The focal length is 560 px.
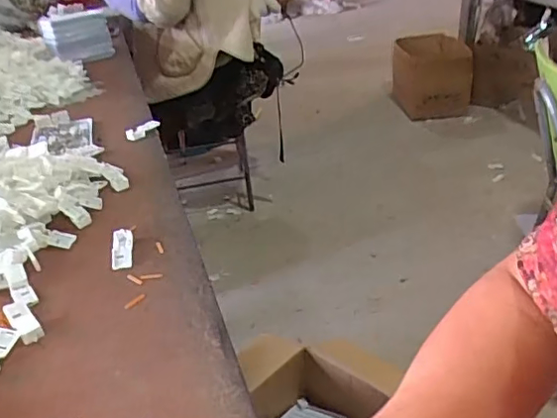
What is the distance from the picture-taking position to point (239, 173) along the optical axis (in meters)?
2.035

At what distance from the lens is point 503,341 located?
339mm

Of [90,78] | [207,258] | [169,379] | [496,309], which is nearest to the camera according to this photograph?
[496,309]

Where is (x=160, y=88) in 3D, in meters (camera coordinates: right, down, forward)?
(-0.343, -0.349, 1.633)

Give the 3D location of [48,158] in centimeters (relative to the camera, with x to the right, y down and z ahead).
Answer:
(-28.7, -6.2, 70.1)

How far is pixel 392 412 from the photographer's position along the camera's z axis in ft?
1.034

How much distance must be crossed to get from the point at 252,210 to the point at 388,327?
67.6 centimetres

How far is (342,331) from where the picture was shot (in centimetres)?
155.1

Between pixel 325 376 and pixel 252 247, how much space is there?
671 millimetres

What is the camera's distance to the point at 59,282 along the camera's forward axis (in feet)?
1.851

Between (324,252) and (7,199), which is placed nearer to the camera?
(7,199)

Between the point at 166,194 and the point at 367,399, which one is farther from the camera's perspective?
the point at 367,399

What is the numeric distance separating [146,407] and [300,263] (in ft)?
4.342

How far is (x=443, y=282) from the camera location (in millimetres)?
1762

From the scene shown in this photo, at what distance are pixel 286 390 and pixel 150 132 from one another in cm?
66.6

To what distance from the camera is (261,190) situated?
2.160m

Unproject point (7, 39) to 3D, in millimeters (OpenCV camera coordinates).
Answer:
(-654, -410, 1360)

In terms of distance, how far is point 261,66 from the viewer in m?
1.719

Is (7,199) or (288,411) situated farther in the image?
(288,411)

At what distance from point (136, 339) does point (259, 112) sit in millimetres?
1989

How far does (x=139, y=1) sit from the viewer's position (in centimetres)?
142.9

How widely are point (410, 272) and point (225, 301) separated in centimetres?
58.0

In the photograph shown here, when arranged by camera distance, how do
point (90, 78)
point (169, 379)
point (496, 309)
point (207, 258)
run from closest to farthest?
point (496, 309) < point (169, 379) < point (90, 78) < point (207, 258)
